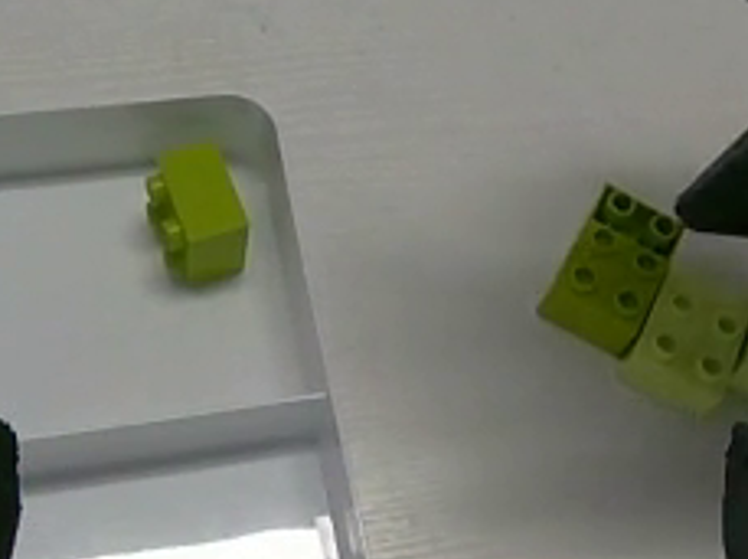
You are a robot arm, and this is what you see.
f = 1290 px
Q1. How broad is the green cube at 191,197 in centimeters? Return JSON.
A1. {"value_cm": 2.8}

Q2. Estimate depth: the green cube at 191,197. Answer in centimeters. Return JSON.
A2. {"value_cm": 39.1}

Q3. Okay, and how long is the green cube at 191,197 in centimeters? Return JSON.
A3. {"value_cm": 4.3}

